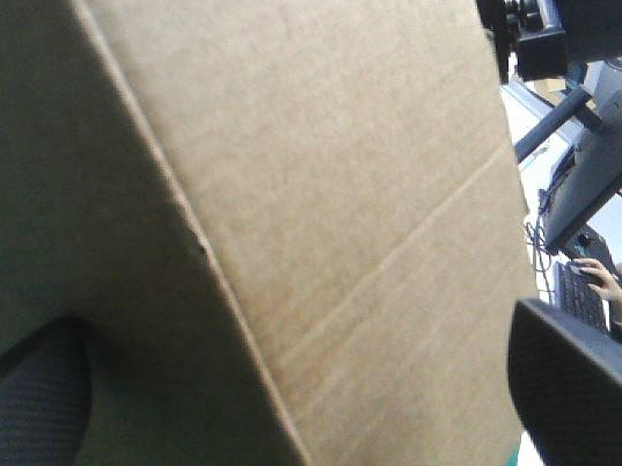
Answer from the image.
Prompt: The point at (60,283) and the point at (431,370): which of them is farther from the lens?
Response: point at (431,370)

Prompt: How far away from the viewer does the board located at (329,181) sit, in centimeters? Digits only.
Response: 12.3

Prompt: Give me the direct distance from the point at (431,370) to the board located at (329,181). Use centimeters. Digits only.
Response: 6.1

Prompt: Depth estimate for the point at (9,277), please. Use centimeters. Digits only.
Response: 12.6

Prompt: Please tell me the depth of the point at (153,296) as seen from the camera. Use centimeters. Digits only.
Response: 10.7

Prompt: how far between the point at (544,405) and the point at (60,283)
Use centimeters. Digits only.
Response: 9.7

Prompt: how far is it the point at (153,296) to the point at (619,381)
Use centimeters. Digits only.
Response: 7.7

